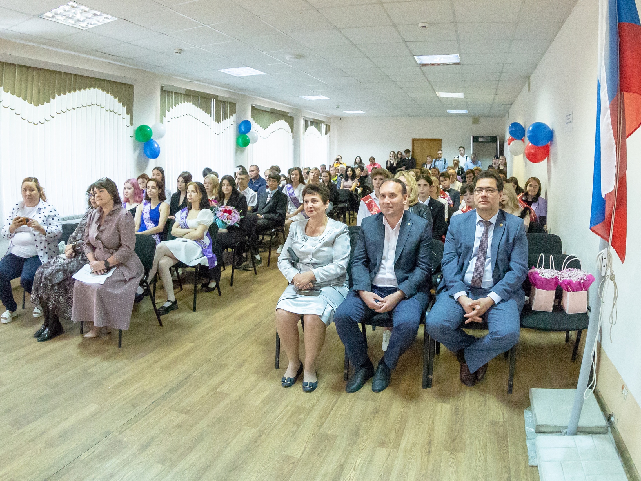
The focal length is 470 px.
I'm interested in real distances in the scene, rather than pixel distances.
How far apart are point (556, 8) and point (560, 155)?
4.85 feet

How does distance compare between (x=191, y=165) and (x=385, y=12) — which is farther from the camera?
(x=191, y=165)

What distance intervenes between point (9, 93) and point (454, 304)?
5.59 meters

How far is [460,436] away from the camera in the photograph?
2599 mm

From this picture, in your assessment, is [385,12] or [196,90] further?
[196,90]

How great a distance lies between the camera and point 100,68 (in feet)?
22.1

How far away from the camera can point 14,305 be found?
449 centimetres

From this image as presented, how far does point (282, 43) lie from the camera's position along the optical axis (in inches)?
230

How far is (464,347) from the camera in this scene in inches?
123

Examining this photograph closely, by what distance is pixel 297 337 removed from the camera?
3.23 m

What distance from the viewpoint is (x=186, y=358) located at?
144 inches

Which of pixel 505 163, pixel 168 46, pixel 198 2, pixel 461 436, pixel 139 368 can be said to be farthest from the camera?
pixel 505 163

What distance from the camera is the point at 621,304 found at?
2.61m

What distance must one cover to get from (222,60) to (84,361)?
191 inches

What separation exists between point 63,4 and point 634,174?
15.4 feet

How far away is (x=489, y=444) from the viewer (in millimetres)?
2520

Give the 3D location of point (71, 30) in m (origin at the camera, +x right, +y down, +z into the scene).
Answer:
(-2.71, -2.28, 5.09)

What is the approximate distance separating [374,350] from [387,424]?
1.01 meters

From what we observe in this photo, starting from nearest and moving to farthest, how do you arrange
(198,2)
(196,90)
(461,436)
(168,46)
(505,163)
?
1. (461,436)
2. (198,2)
3. (168,46)
4. (196,90)
5. (505,163)

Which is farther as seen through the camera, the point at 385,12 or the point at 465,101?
the point at 465,101

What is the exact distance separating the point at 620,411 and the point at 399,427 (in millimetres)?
1151

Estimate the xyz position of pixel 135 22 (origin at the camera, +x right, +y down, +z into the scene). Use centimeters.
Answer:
(-194, -227, 489)

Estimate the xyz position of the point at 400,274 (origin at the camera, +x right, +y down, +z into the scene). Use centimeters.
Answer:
(55, 24, 324)
